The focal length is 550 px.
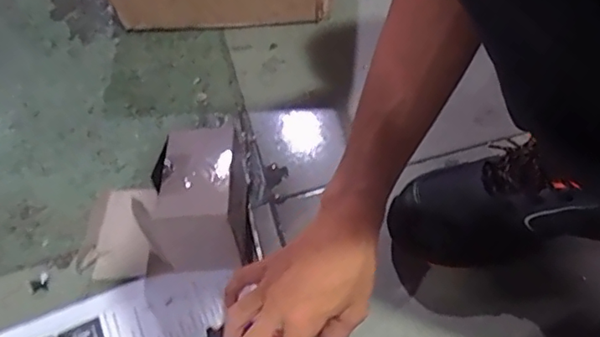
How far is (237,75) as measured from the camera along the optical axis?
728 millimetres

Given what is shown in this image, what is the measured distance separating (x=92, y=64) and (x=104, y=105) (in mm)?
97

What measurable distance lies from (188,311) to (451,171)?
280 mm

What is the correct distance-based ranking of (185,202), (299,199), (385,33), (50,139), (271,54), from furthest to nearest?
(271,54) → (50,139) → (299,199) → (185,202) → (385,33)

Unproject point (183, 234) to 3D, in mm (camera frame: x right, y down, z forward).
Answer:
(-109, 62, 524)

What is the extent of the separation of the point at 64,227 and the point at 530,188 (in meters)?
0.462

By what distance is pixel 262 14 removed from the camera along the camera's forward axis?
757mm

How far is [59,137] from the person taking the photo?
0.680 m

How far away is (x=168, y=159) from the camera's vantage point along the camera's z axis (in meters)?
0.526

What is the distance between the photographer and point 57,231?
0.586 metres

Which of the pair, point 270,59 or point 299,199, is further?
point 270,59

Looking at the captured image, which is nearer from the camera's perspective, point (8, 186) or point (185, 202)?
point (185, 202)

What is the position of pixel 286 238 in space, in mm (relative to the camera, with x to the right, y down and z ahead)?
(-13, 72, 566)

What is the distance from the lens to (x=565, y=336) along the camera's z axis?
47.7 centimetres

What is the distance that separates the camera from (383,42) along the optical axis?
0.426 metres

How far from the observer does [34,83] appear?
739mm

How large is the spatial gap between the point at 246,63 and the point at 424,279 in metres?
0.376

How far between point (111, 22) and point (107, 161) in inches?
10.35

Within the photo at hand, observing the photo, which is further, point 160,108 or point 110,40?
point 110,40

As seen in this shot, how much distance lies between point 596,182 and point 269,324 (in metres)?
0.278

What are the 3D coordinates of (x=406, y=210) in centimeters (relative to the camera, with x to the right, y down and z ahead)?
(10.1, 4.0, 51.3)

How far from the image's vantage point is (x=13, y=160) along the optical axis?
654mm

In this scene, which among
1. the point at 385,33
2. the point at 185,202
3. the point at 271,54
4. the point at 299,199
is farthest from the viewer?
the point at 271,54
